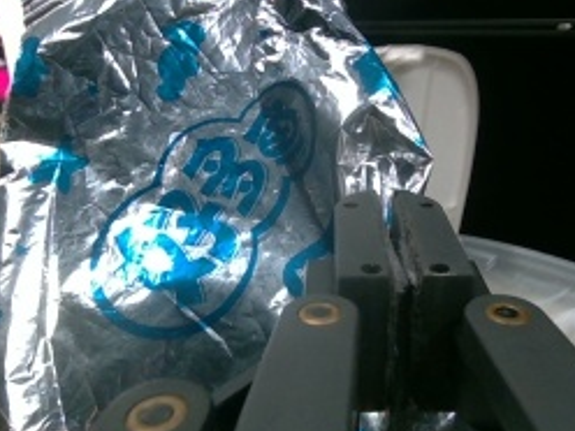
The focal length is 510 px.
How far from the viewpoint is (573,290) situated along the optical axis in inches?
11.06

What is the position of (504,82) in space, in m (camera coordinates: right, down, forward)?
(0.523, -0.322, 1.160)

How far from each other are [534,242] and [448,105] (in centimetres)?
108.5

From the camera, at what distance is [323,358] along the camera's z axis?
0.063 metres

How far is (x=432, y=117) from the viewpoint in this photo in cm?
27.1

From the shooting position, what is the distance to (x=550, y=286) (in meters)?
0.291

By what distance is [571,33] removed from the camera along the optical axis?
1.034 metres

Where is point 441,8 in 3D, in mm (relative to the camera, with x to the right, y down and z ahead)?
(395, -533, 1243)

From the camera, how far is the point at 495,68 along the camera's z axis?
117.0 cm

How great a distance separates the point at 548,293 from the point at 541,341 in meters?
0.262

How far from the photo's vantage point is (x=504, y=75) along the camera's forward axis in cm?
115.6

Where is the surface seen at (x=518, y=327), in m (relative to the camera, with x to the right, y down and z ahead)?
(0.032, 0.015, 0.067)

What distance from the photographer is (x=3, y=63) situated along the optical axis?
1.707 m

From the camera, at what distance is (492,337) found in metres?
0.065

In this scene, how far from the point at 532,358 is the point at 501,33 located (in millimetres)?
1260
